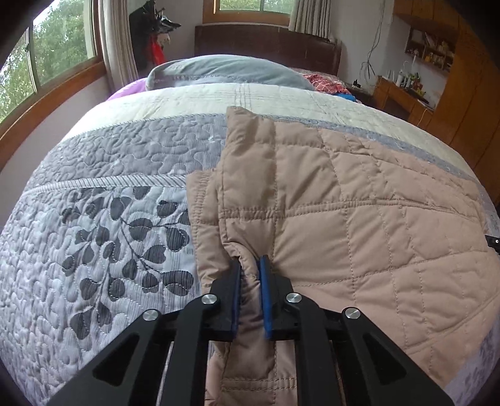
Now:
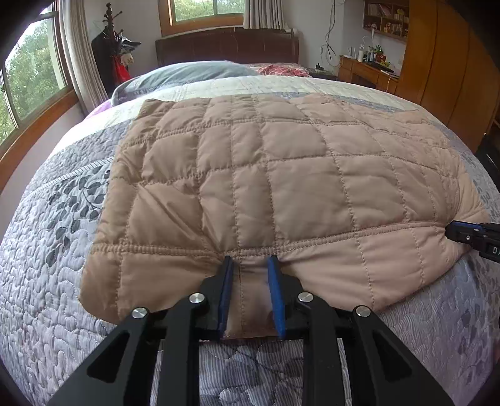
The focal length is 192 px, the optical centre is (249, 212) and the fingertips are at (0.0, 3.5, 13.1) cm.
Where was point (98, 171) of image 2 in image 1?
[144, 197]
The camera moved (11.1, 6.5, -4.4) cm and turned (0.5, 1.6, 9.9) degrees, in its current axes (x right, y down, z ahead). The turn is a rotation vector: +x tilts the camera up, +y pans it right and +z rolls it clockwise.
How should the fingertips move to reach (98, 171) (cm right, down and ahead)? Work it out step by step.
Same point in image 1: (144, 197)
Lens distortion: too large to triangulate
Depth by eye ≈ 21.2 cm
Right of the camera ≈ -22.1 cm
Down from the camera ≈ -6.0 cm
Offset = (right, down, depth) - fingertips = (-22.1, -6.0, 21.2) - (0.0, 3.5, 13.1) = (-22.1, -9.5, 8.1) cm
Between the fingers? no
